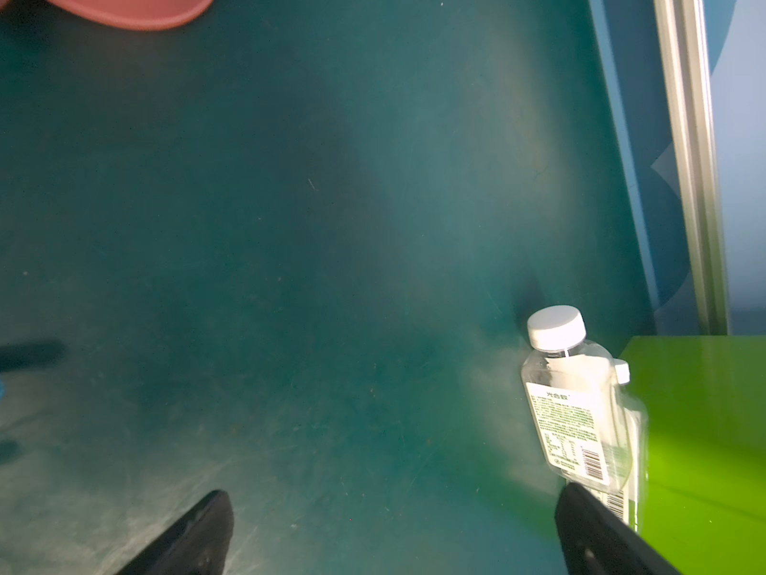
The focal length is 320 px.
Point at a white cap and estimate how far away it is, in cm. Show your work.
Pixel: (556, 324)
Opposite edges: (529, 334), (583, 323)
Span in the image = √((583 - 529)² + (334 - 323)²) = 55 px
Actual span ≈ 4.3 cm
Depth = focal length × actual span / span in the image = 320 × 4.3 / 55 = 25.0 cm
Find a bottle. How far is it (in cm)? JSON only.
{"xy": [568, 370], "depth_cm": 25.9}
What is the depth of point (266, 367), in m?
0.154
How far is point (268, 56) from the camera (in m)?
0.151
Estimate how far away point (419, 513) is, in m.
0.215
